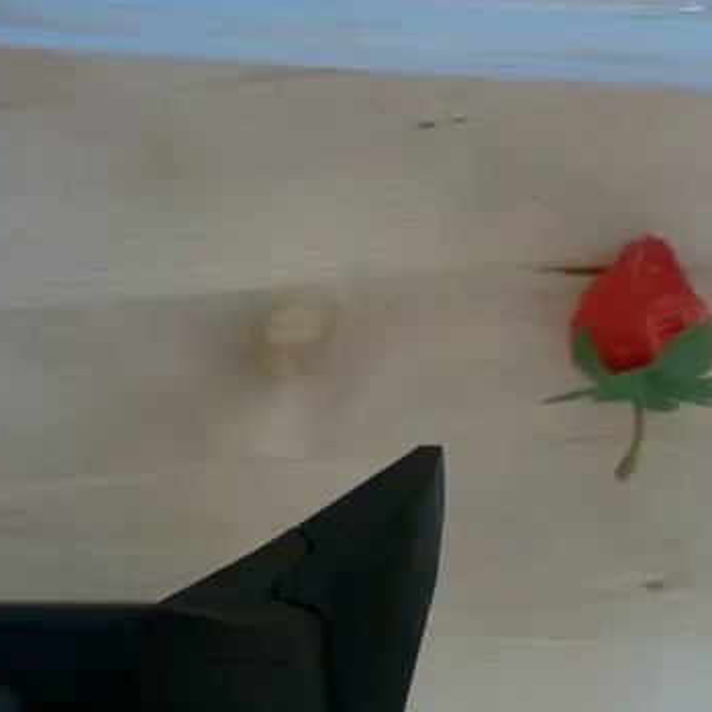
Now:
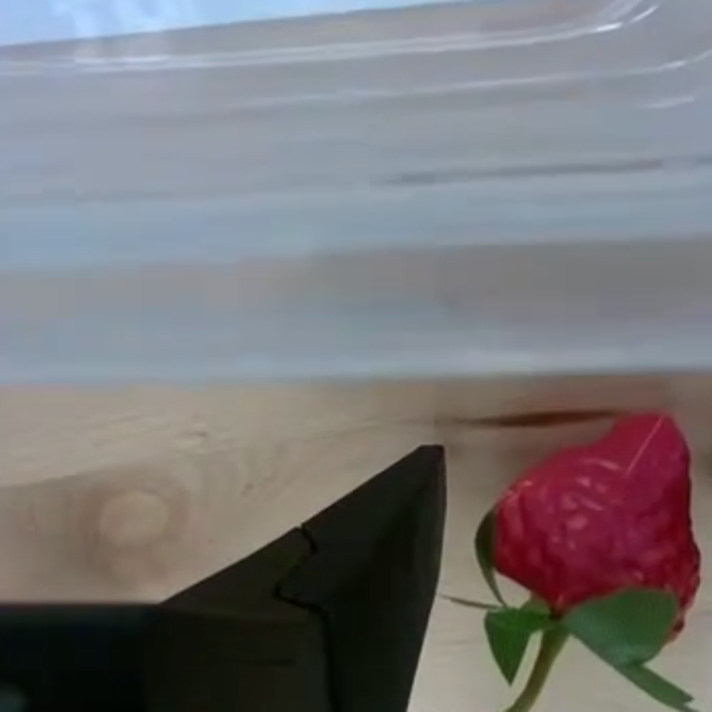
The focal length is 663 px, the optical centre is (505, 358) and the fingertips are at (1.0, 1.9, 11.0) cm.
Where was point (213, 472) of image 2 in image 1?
[360, 294]
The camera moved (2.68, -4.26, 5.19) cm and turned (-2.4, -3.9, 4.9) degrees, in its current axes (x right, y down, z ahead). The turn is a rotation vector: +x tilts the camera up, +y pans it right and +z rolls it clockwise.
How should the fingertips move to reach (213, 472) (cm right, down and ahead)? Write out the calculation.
Same point in image 1: (360, 294)
Lens distortion: small
With the camera's turn undone = (360, 294) rotated by (2.4, 3.9, -4.9) degrees = (400, 277)
Disparity in y = 277 − 472 = -195 px
Pixels from centre = 277 − 358 = -81 px
Depth = (focal length × move down − pixels from centre × move ahead) ÷ disparity = (663 × (-4.26) − (-81) × 5.19) ÷ (-195) = (-2824.38 − (-420.39)) ÷ (-195) = -2403.99 ÷ (-195) = 12.3 cm
Right of the camera = (x − centre x) × depth ÷ focal length = (213 − 505) × 12.3 ÷ 663 = -5.4 cm
Down from the camera = (y − centre y) × depth ÷ focal length = (472 − 358) × 12.3 ÷ 663 = 2.1 cm
Offset = (right, down, depth) − fingertips = (-5.4, 2.1, 12.3) − (1.0, 1.9, 11.0) = (-6.4, 0.2, 1.3) cm
Would closing now pinch that exact spot? no
